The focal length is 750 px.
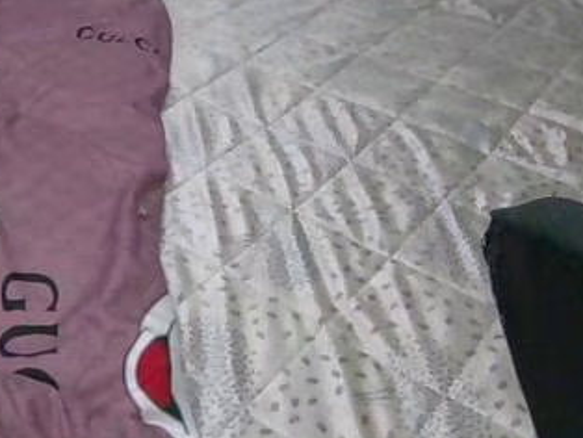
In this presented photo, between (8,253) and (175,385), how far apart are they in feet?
0.580

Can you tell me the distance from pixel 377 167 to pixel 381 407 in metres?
0.276

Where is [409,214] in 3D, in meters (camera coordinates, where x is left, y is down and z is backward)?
(-0.105, -0.005, -0.707)

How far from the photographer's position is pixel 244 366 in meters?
0.559

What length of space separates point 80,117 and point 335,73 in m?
0.309

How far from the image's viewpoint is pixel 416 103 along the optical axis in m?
0.846

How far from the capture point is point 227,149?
75.0cm

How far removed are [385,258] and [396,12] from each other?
46.7 cm

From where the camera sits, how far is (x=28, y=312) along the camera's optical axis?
0.530m

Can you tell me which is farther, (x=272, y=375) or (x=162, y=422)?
(x=272, y=375)

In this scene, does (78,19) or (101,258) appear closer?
(101,258)

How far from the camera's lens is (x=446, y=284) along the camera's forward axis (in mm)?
645

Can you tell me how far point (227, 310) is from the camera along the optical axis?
1.957 feet

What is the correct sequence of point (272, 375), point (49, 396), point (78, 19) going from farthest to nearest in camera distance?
point (78, 19) > point (272, 375) > point (49, 396)

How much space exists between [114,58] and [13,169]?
21.2cm

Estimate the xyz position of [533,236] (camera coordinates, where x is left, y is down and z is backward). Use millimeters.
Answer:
(-29, 2, -97)

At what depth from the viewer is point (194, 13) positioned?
95.9 centimetres

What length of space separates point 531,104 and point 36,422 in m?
0.641

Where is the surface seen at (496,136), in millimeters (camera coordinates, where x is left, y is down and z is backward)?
(-208, -86, -811)

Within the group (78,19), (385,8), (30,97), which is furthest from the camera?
(385,8)

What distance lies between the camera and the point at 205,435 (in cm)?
51.3

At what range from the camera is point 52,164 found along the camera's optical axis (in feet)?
2.163

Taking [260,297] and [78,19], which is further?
[78,19]
